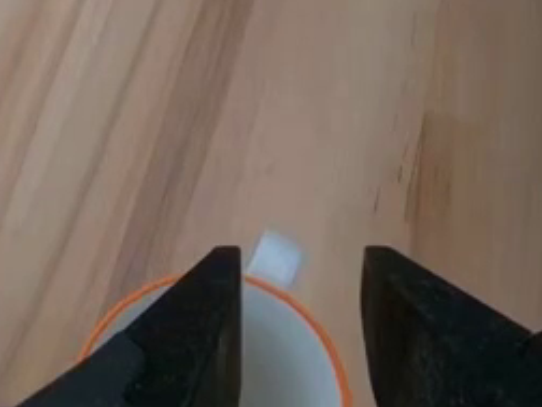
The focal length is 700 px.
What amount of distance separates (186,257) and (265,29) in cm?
14.4

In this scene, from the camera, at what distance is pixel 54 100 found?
13.70 inches

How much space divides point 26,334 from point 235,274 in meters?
0.238

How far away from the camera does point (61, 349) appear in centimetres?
30.7

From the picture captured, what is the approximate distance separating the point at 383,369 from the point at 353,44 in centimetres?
33.4

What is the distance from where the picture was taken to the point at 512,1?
0.450m

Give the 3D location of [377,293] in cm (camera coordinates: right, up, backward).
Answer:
(1.4, -1.2, -9.6)

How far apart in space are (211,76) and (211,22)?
0.035 metres

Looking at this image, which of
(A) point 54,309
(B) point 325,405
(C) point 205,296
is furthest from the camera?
(A) point 54,309

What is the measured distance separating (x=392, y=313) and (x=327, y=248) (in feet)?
0.868

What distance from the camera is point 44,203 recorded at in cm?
32.8

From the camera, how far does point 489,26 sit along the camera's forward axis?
0.437 meters

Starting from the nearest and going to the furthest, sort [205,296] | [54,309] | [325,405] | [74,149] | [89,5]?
[205,296] → [325,405] → [54,309] → [74,149] → [89,5]

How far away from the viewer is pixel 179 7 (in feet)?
1.269

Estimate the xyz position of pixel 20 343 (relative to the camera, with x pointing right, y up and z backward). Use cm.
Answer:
(-10.9, -6.1, -30.3)

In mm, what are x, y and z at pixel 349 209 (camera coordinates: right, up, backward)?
(41, -3, -366)

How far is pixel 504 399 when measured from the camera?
64 millimetres

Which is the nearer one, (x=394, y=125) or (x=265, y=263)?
(x=265, y=263)

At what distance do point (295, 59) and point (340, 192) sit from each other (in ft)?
0.272

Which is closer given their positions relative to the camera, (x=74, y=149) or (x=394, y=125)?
(x=74, y=149)

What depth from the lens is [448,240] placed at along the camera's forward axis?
1.227 feet

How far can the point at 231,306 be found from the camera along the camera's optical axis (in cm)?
8.6

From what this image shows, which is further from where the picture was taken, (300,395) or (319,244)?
(319,244)
